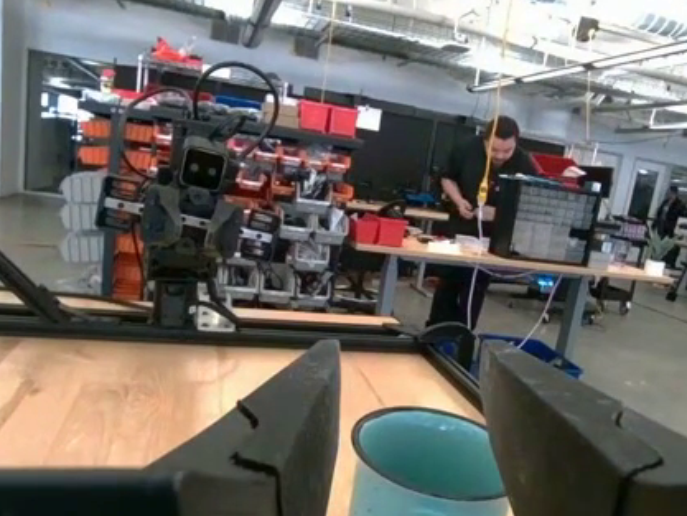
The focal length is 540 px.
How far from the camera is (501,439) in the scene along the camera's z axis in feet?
0.300

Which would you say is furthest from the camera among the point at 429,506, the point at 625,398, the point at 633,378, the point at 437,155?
the point at 437,155

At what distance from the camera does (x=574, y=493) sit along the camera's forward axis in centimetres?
6.8

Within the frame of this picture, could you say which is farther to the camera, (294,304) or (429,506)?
(294,304)

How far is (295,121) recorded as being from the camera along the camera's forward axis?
2235mm

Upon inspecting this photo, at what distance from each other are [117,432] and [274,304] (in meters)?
1.789

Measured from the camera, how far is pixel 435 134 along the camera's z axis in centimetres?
457.9

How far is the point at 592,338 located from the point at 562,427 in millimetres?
4261

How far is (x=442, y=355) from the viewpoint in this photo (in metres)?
0.761

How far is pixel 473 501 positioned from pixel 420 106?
5.229 metres

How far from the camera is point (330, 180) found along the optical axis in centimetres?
226.9

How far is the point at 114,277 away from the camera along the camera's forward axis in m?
2.468

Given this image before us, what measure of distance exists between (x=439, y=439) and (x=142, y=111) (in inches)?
94.81

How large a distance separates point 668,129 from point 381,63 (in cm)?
289.4

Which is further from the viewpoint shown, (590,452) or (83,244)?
(83,244)

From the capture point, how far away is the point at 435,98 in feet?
17.123

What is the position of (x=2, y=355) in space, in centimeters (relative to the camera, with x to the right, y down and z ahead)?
(-38.7, 11.1, 60.7)

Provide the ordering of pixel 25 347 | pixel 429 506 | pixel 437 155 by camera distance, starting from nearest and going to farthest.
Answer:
pixel 429 506 < pixel 25 347 < pixel 437 155

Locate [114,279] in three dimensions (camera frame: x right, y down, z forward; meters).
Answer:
(-1.052, 0.099, 2.466)

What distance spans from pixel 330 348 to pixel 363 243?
2242 mm

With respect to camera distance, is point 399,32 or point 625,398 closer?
point 625,398

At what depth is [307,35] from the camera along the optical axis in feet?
16.893

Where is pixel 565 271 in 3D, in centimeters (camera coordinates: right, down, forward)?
(107.2, 6.4, 253.3)
